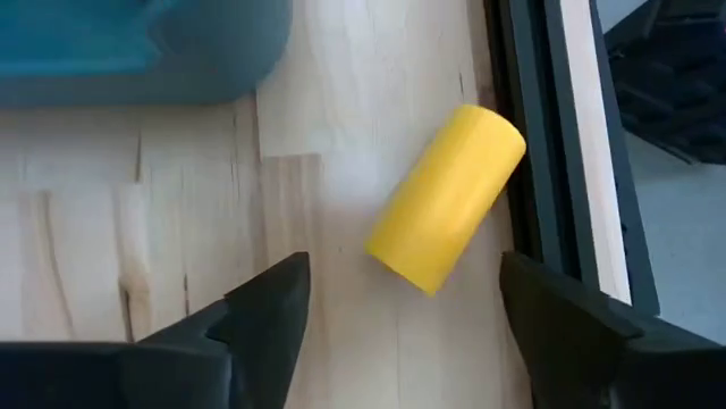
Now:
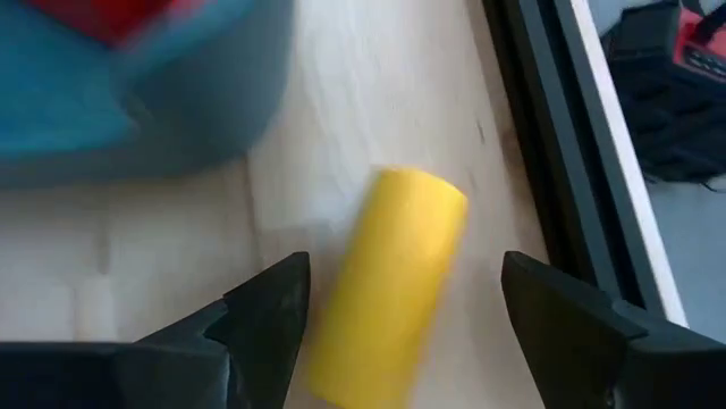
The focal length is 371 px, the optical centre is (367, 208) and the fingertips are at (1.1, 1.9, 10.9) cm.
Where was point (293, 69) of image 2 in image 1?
[296, 22]
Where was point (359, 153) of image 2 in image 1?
[351, 100]
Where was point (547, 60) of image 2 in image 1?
[524, 31]
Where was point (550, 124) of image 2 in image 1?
[519, 87]
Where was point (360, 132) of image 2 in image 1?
[353, 81]
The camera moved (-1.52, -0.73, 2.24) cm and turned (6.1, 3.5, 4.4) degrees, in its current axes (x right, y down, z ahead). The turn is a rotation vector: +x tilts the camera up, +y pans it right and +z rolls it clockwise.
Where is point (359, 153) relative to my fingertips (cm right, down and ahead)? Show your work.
Match in image 1: (351, 100)
Lens distortion: small
Corrected for the turn = (351, 100) rotated by (-6.1, -3.5, -4.4) degrees = (322, 144)
Disparity in x = 322 - 359 = -37 px
Pixels from centre = 322 - 367 = -45 px
Depth = (focal length * move right - pixels from centre * move ahead) / disparity = (371 * (-1.52) - (-45) * 2.24) / (-37) = (-563.92 - (-100.8)) / (-37) = -463.12 / (-37) = 12.5 cm
Right of the camera = (x - centre x) * depth / focal length = (359 - 367) * 12.5 / 371 = -0.3 cm
Down from the camera = (y - centre y) * depth / focal length = (153 - 208) * 12.5 / 371 = -1.9 cm
Offset = (right, down, depth) - fingertips = (-0.3, -1.9, 12.5) - (1.1, 1.9, 10.9) = (-1.4, -3.8, 1.6) cm
Would the fingertips close on that exact spot? no
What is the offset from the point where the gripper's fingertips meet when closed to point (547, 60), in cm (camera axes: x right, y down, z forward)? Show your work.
Match in image 1: (524, 31)
Lens distortion: small
Corrected for the turn = (524, 31) rotated by (-6.1, -3.5, -4.4) degrees = (480, 71)
Disparity in x = 480 - 547 = -67 px
Pixels from centre = 480 - 367 = 113 px
Depth = (focal length * move right - pixels from centre * move ahead) / disparity = (371 * (-1.52) - 113 * 2.24) / (-67) = (-563.92 - 253.12) / (-67) = -817.04 / (-67) = 12.2 cm
Right of the camera = (x - centre x) * depth / focal length = (547 - 367) * 12.2 / 371 = 5.9 cm
Down from the camera = (y - centre y) * depth / focal length = (60 - 208) * 12.2 / 371 = -4.9 cm
Offset = (right, down, depth) - fingertips = (5.9, -4.9, 12.2) - (1.1, 1.9, 10.9) = (4.8, -6.8, 1.3) cm
Would the fingertips close on that exact spot? no
